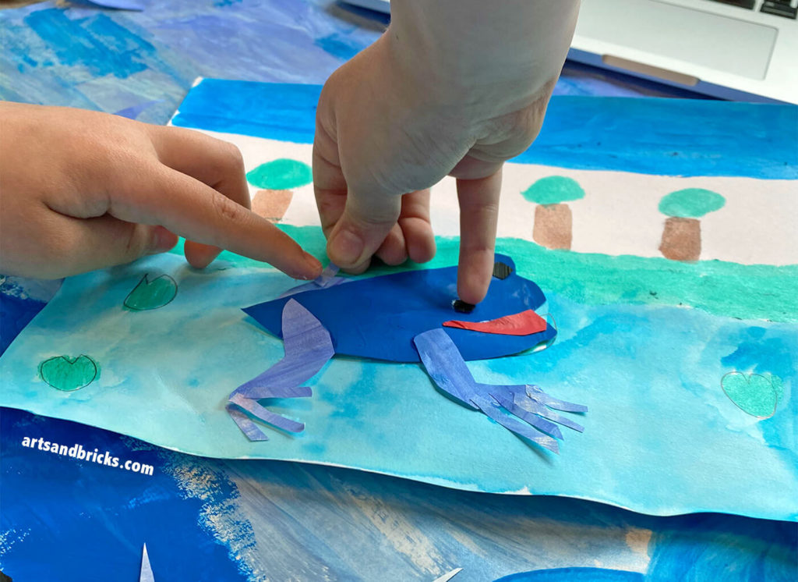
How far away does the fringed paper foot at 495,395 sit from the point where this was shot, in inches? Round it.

16 inches.

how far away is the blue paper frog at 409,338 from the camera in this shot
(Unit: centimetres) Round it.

41 centimetres.

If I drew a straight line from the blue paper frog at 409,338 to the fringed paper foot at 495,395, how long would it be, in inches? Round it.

2 inches.

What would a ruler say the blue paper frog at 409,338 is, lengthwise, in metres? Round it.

0.13 metres.

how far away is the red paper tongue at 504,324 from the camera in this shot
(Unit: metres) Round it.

0.42 metres.

